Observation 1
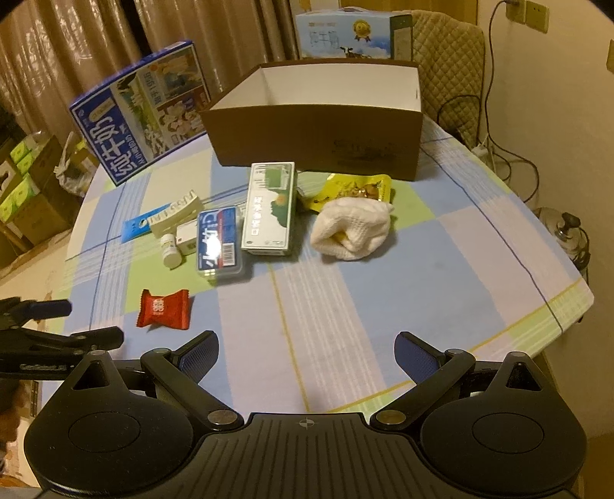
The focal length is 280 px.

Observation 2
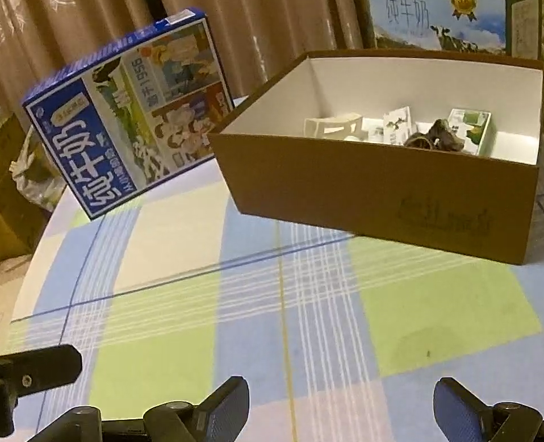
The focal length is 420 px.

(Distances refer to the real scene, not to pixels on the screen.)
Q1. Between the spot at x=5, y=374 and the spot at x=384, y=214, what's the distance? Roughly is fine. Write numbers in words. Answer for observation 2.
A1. thirty-six centimetres

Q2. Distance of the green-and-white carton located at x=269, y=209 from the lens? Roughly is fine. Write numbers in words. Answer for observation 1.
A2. thirty-four centimetres

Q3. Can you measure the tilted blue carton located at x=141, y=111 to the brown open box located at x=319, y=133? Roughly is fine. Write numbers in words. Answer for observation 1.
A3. thirty-eight centimetres

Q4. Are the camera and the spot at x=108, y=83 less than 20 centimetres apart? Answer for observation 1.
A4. no

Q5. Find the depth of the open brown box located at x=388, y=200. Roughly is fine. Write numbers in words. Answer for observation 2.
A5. forty centimetres

